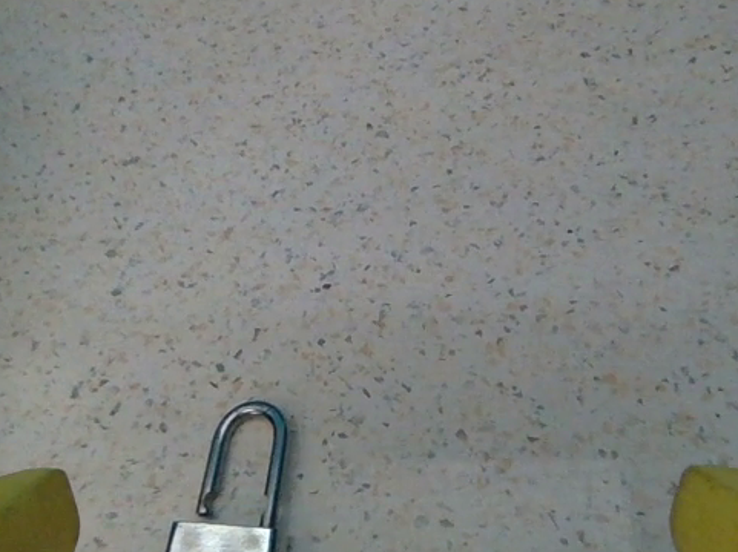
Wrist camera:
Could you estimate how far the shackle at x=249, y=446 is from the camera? 6.9 inches
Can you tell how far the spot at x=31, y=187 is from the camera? 9.4 inches
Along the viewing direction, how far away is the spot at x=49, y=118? 10.2 inches
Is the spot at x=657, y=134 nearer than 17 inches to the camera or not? yes
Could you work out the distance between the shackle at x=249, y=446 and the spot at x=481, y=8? 8.3 inches
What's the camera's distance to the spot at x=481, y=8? 10.5 inches
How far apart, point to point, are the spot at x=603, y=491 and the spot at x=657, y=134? 5.2 inches
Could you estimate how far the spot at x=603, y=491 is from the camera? 6.3 inches
